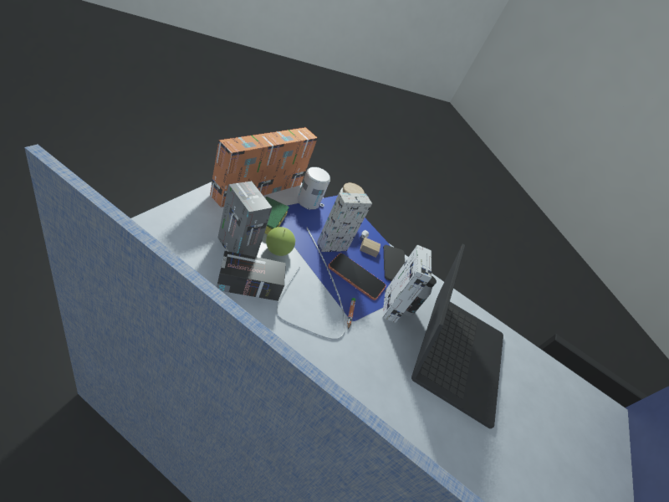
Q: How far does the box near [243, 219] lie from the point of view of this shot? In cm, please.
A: 85.7 cm
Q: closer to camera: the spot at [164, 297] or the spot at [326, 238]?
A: the spot at [164, 297]
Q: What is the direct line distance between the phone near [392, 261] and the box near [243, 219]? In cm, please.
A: 48.2 cm
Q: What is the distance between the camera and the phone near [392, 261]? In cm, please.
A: 114.7 cm
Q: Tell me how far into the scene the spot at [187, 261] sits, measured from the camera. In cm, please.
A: 90.3 cm
